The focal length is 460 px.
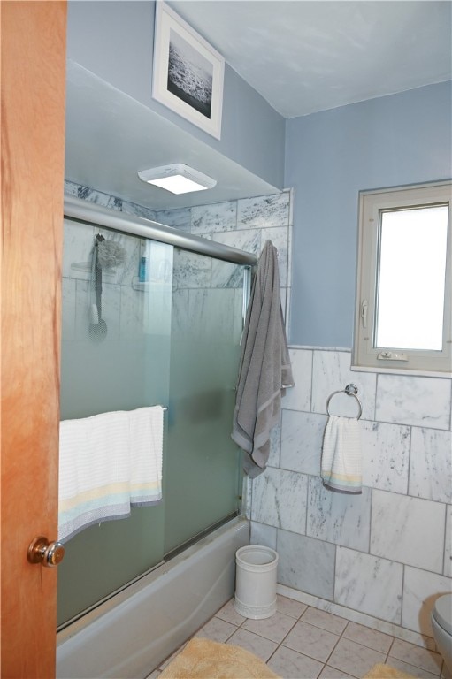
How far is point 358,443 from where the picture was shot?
211 cm

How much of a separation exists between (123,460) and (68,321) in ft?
1.69

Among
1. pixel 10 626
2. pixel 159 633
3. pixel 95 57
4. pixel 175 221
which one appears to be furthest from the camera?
pixel 175 221

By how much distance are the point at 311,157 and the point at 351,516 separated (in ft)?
5.77

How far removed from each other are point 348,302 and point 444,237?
19.7 inches

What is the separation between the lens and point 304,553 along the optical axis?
2.29 meters

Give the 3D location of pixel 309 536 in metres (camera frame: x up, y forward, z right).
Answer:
(-0.98, 2.28, 0.41)

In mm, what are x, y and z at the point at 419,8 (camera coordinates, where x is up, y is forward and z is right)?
(1110, 1536, 649)

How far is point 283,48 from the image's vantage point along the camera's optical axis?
177 centimetres

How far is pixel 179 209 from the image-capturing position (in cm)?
275

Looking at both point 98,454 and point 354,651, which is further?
point 354,651

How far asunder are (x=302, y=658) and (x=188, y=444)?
98 centimetres

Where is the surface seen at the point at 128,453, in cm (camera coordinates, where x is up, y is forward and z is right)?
(-40, 161, -34)

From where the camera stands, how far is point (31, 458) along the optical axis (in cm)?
82

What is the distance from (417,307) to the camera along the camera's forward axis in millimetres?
2088

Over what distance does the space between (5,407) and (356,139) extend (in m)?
2.02

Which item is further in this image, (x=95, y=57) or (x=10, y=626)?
(x=95, y=57)

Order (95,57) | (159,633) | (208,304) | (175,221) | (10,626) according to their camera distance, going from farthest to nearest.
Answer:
1. (175,221)
2. (208,304)
3. (159,633)
4. (95,57)
5. (10,626)

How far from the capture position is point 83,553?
5.18 feet

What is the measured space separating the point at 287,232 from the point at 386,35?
92 cm

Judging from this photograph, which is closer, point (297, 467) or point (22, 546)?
point (22, 546)

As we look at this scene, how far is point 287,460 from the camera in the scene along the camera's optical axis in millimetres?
2359

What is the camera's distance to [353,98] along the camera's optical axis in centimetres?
213
